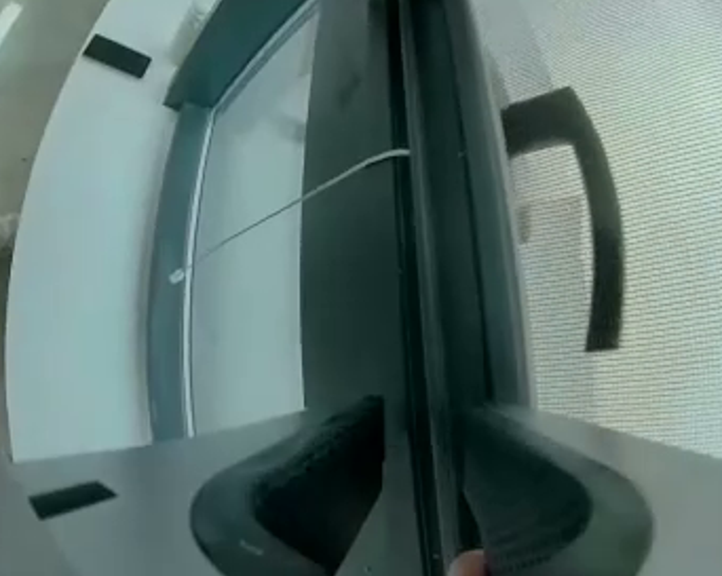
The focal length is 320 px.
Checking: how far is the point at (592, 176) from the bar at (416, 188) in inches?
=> 3.7 inches
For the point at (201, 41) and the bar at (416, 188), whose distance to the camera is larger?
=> The point at (201, 41)
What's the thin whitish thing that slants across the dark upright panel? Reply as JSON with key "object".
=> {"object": "thin cord or wire"}
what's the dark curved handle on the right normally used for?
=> It's normally gripped by hand to pull or push something open or closed.
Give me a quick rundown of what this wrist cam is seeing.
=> The gripper's two jaws are at the bottom, in front of a dark upright frame. To the right is a pale, finely textured surface, and to the left is a pale panel with a dark greenish border. The view is warped like a wide-angle lens and has a slight green tint.
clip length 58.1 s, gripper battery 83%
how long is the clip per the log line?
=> The clip is 58.1 s long.
